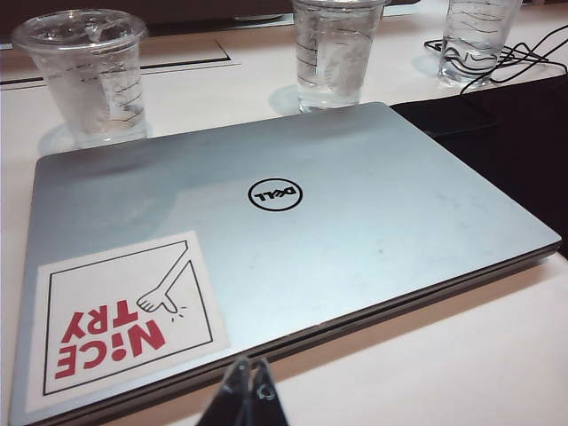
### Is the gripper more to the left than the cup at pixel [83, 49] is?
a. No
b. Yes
a. No

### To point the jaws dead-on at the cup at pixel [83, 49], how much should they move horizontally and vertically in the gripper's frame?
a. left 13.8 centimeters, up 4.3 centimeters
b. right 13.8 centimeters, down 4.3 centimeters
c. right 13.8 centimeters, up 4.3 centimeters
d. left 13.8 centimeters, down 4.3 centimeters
a. left 13.8 centimeters, up 4.3 centimeters

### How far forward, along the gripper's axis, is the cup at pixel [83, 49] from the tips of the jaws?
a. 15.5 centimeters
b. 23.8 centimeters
b. 23.8 centimeters

